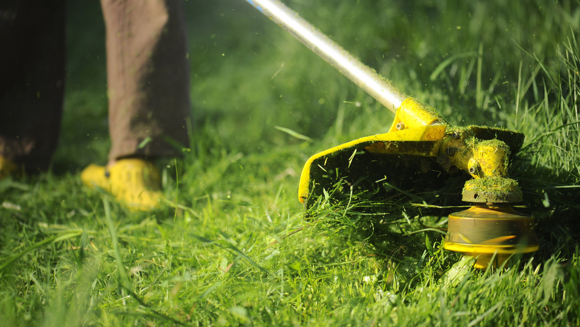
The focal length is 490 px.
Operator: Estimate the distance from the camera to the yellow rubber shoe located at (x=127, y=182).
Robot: 104.8cm.
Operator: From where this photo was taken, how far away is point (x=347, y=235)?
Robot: 73.8cm.
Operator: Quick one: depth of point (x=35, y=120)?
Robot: 120.2cm.
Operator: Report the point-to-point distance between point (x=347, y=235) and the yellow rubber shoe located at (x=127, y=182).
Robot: 53.9cm.
